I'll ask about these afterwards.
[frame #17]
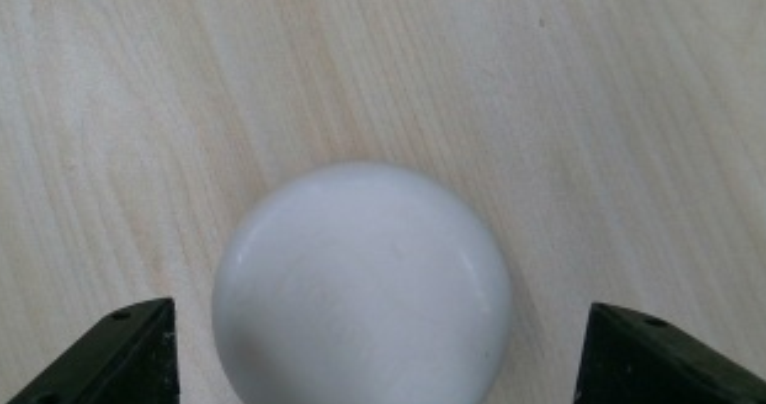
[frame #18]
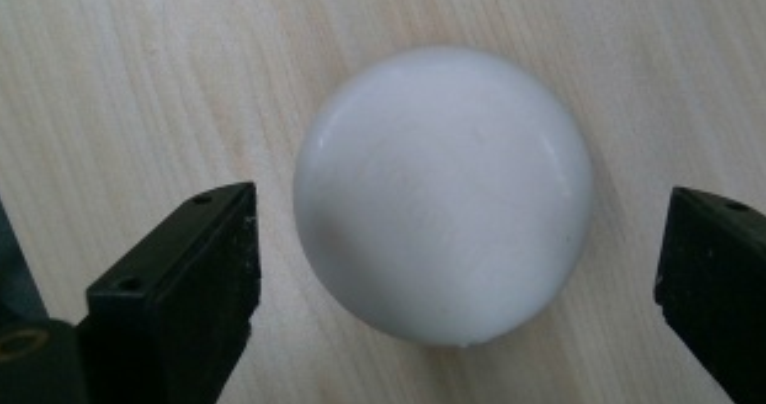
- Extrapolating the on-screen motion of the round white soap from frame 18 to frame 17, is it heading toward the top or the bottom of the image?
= the bottom
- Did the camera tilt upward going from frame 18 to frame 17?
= yes
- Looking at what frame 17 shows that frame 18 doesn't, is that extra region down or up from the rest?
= up
